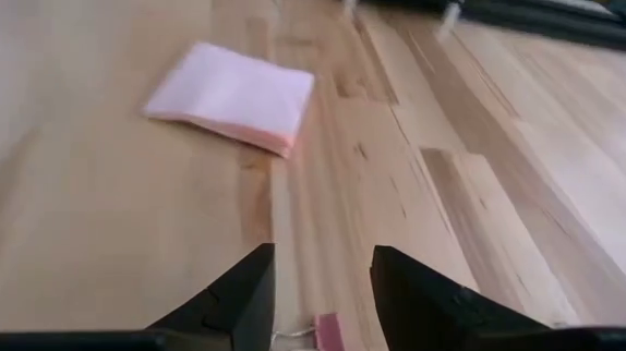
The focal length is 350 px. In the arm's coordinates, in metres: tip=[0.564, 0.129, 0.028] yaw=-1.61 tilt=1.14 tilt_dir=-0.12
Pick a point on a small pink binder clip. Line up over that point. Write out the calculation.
Small pink binder clip: at (329, 350)
Going straight down, the gripper lands at: (310, 300)
Error right in the image ~ 0.006 m
Error up in the image ~ -0.018 m
Image right, in the arm's axes = (cos(yaw), sin(yaw)) = (cos(-1.61), sin(-1.61)) = (-0.039, -0.999)
Image up, in the arm's axes = (-sin(yaw), cos(yaw)) = (0.999, -0.039)
Move = error right * image right + error up * image up = 0.006 * (-0.039, -0.999) + (-0.018) * (0.999, -0.039) = (-0.018, -0.005) m
Goal = tip + move = (0.564, 0.129) + (-0.018, -0.005) = (0.546, 0.124) m
Distance to move = sqrt((-0.018)**2 + (-0.005)**2) = 0.019 m
Lined up to begin with (within 0.02 m)? 0.019 < 0.02, so yes
